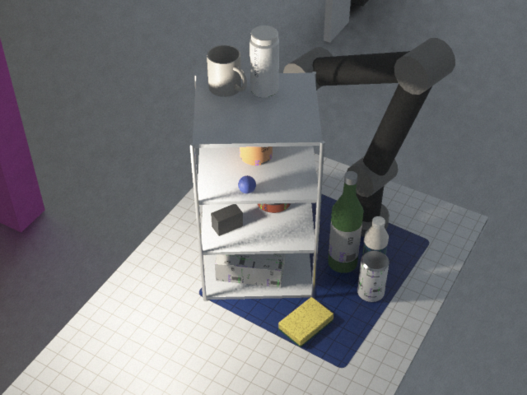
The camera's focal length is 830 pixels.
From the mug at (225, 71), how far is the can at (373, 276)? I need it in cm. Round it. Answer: 60 centimetres
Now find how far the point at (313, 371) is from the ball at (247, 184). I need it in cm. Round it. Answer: 46 centimetres
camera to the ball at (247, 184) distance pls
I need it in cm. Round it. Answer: 181 centimetres
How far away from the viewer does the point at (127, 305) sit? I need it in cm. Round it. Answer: 204 centimetres
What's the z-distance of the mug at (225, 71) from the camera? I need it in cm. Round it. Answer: 177 centimetres
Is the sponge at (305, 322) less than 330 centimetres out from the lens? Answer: yes
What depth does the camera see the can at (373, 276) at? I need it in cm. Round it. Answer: 197 centimetres
